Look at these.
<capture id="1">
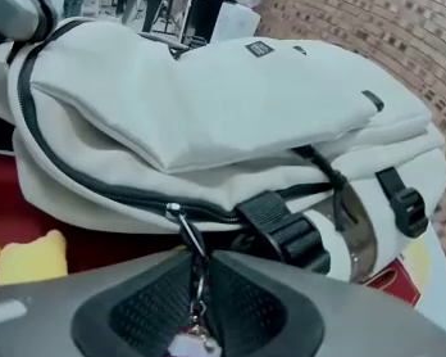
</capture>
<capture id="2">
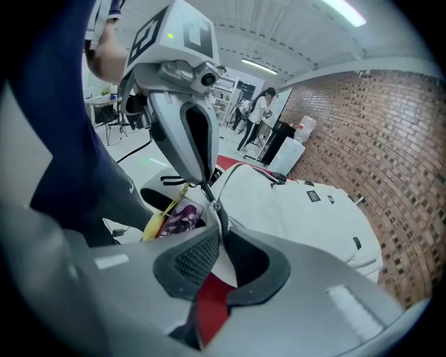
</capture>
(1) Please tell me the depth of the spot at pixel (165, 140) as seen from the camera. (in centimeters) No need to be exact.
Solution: approximately 9 cm
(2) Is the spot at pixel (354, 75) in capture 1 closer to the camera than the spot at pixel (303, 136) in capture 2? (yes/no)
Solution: yes
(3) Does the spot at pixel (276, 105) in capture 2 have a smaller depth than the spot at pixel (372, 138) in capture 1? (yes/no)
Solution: no
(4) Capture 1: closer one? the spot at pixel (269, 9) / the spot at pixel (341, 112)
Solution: the spot at pixel (341, 112)
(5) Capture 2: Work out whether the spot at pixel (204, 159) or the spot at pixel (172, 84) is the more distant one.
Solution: the spot at pixel (204, 159)
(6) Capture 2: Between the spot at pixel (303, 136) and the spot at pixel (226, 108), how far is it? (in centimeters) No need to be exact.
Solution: approximately 324 cm
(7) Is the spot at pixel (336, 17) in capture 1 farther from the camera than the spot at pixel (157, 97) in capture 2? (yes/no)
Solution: yes
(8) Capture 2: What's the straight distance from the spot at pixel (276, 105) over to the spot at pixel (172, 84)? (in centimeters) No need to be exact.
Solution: approximately 258 cm
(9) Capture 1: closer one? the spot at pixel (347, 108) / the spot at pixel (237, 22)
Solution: the spot at pixel (347, 108)
